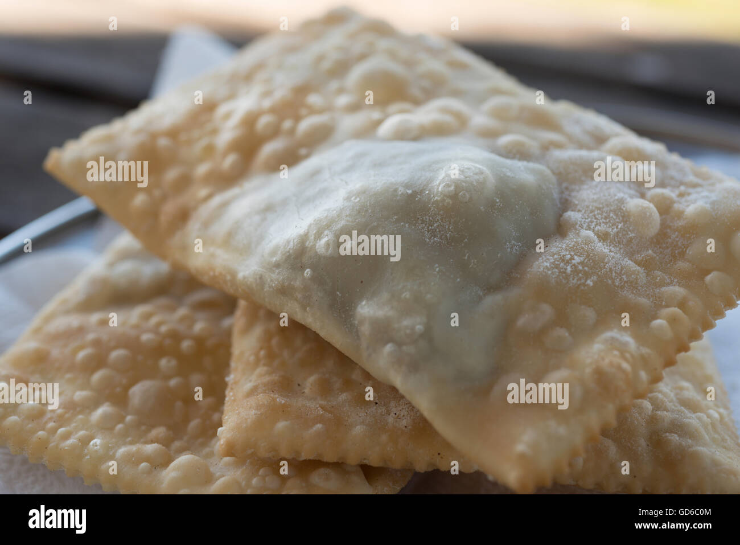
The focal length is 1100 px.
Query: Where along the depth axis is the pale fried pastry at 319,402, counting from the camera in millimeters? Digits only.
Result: 202
